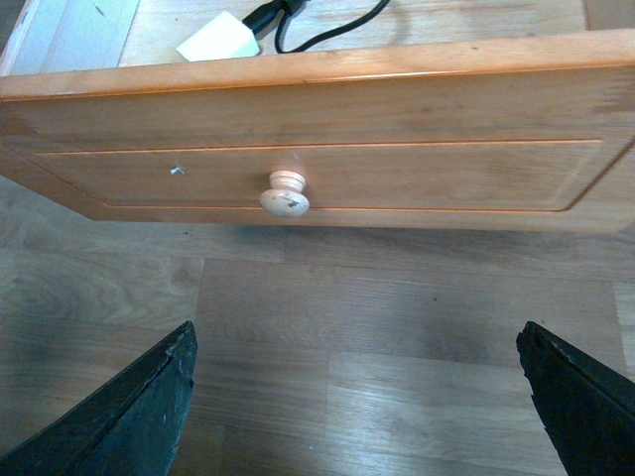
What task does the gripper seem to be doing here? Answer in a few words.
Opening or closing a drawer
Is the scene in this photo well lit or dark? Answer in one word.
Lit
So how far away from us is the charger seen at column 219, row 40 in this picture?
Its depth is about 0.275 m.
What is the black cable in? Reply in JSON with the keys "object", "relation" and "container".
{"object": "black cable", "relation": "in", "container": "drawer"}
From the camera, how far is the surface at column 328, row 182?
That's 0.206 m.
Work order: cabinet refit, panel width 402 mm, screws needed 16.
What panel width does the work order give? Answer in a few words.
402 mm
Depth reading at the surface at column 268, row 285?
It's about 0.554 m away.
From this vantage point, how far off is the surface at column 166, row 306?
I'd say 0.579 m.
